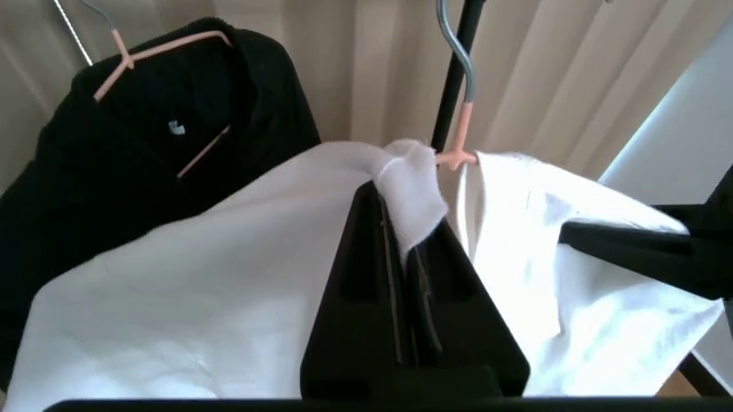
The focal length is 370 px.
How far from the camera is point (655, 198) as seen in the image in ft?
4.40

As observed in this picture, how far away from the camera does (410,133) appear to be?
36.33 inches

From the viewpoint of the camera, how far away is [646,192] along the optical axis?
54.06 inches

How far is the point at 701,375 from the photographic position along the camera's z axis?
1.18 m

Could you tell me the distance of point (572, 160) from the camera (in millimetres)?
1234
